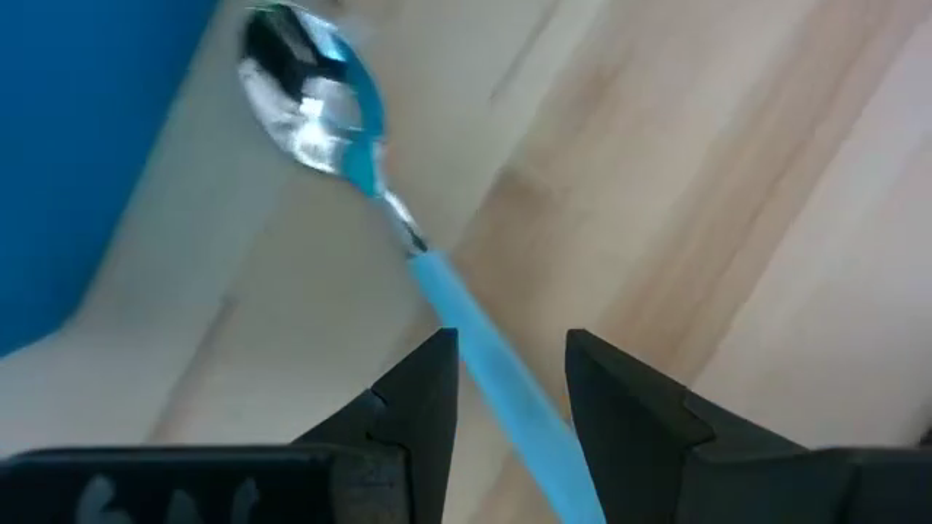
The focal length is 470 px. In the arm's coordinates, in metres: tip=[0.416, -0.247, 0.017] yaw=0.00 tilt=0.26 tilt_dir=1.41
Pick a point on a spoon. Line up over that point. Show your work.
Spoon: at (465, 313)
Spot straight below the gripper: (507, 335)
Gap right in the image ≈ -0.010 m
Gap up in the image ≈ 0.006 m
Image right, in the arm's axes = (cos(yaw), sin(yaw)) = (cos(0.00), sin(0.00)) = (1.000, 0.000)
Image up, in the arm's axes = (-sin(yaw), cos(yaw)) = (0.000, 1.000)
Move = gap right × image right + gap up × image up = -0.010 × (1.000, 0.000) + 0.006 × (0.000, 1.000) = (-0.010, 0.006) m
Goal = tip + move = (0.416, -0.247) + (-0.010, 0.006) = (0.406, -0.241) m
Distance to move = √((-0.010)² + 0.006²) = 0.012 m
Lined up to begin with (within 0.02 m)? 0.012 < 0.02, so yes
